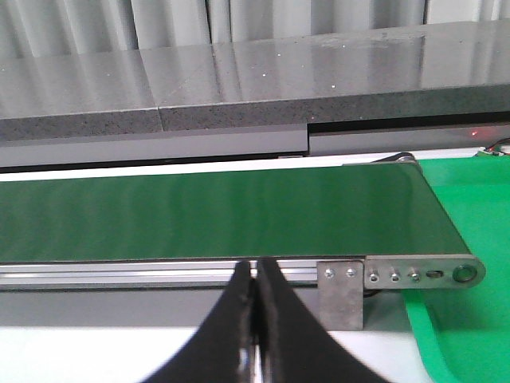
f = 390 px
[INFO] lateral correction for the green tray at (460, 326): Right by 15.8 centimeters
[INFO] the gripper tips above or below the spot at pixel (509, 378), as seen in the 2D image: Above
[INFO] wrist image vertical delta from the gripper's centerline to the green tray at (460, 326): Down by 13.9 centimeters
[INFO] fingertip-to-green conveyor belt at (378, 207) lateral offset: Right by 10.8 centimeters
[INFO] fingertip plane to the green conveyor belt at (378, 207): 21.3 centimeters
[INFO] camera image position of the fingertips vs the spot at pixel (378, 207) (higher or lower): Lower
